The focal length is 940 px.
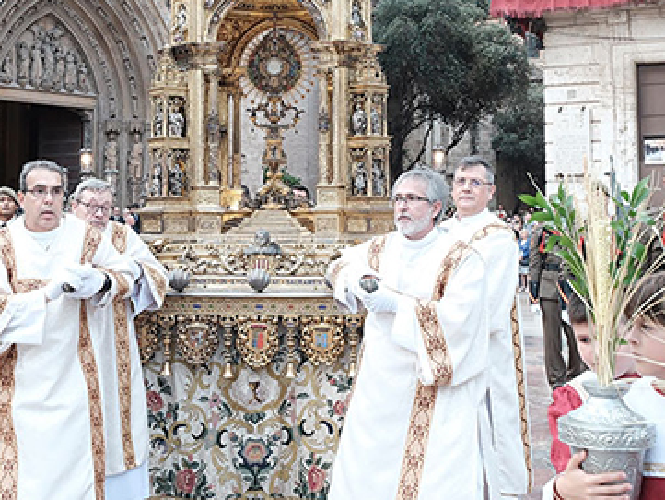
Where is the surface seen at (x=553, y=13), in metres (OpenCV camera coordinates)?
(3.60, -3.85, 15.24)

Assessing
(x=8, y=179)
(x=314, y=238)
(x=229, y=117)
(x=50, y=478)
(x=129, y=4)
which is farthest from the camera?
(x=8, y=179)

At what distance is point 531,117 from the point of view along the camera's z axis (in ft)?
107

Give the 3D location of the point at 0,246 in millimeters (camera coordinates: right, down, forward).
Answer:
(-1452, -16, 4072)

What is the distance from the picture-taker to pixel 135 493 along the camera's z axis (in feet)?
15.2

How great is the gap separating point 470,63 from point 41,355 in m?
26.6

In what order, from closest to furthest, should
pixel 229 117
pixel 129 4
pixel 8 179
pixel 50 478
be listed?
pixel 50 478 < pixel 229 117 < pixel 129 4 < pixel 8 179

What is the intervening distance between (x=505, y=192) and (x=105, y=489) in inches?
1221

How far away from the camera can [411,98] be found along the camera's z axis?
29.7 meters

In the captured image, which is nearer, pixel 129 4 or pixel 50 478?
pixel 50 478

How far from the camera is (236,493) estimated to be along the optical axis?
16.9 feet

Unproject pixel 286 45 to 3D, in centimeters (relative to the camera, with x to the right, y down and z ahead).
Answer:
(-43, -190, 862)

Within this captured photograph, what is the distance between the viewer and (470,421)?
374 centimetres

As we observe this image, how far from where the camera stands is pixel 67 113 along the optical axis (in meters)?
23.7

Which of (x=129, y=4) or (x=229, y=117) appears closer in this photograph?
(x=229, y=117)

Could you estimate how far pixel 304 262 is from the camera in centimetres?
545

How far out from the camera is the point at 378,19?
28907 mm

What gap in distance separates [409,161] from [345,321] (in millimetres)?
28922

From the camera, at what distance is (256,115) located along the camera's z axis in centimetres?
877

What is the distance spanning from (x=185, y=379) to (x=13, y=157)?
23.0m

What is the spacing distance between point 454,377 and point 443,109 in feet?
87.7

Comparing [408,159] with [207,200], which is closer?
[207,200]

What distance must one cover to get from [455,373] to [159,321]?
201 cm
